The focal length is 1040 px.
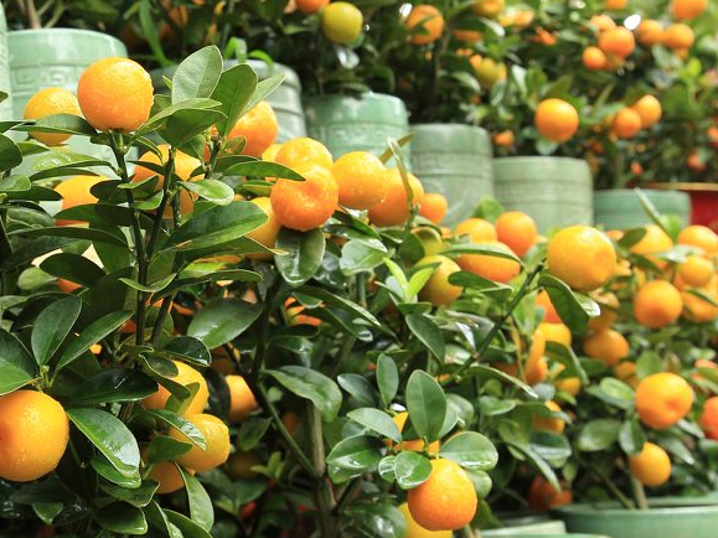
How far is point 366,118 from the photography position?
1025 mm

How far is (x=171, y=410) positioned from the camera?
0.52 metres

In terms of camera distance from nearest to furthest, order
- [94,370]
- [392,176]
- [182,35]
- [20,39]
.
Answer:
1. [94,370]
2. [392,176]
3. [20,39]
4. [182,35]

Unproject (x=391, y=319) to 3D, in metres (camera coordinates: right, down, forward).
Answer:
(0.02, 0.03, 0.71)

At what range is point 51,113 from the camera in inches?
20.2

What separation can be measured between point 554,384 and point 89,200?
50 centimetres

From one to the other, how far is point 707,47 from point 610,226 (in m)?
0.36

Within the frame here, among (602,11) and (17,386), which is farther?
(602,11)

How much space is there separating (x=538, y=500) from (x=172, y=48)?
53 centimetres

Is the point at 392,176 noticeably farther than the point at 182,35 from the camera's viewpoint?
No

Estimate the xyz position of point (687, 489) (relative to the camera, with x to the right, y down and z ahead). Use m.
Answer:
(0.31, 0.21, 1.10)

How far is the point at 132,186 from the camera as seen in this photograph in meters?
0.46

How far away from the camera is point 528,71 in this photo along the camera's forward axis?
1.34 metres

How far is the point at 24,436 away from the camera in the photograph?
0.43 metres

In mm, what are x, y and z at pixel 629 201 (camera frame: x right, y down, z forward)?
(360, -94, 1497)

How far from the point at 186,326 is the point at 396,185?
0.16 metres

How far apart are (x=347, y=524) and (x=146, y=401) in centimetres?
18

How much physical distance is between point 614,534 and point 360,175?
479 mm

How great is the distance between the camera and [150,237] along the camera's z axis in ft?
1.59

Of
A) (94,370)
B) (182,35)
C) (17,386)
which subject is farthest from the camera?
(182,35)

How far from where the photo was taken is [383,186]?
2.01ft

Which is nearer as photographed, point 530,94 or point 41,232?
point 41,232

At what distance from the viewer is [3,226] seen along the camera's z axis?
48 centimetres
